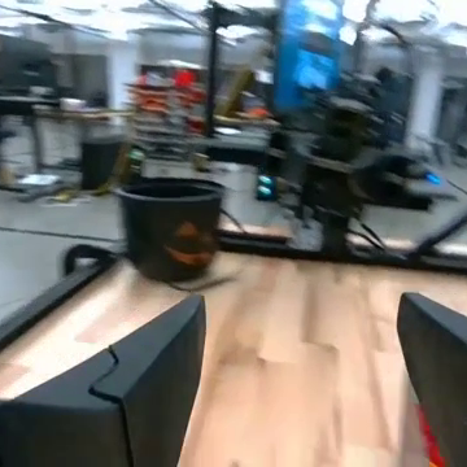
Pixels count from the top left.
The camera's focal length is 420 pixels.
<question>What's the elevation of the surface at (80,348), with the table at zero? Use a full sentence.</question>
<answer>The surface at (80,348) is 0.0 inches above the table.</answer>
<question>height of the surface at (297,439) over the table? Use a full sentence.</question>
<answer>Measured up from the table, the surface at (297,439) is at 0.0 inches.</answer>
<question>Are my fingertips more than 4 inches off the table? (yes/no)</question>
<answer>Yes.</answer>
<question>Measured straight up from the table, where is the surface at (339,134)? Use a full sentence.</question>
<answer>Measured up from the table, the surface at (339,134) is at 9.2 inches.</answer>
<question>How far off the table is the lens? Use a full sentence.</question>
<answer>The camera is 11.3 inches above the table.</answer>
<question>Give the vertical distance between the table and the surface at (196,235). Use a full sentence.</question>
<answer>The surface at (196,235) is 2.9 inches above the table.</answer>
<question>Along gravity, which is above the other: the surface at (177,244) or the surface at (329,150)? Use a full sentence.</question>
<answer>Of the surface at (177,244) and the surface at (329,150), the surface at (329,150) is higher.</answer>
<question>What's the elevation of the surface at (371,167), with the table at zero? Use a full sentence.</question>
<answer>Measured up from the table, the surface at (371,167) is at 8.0 inches.</answer>
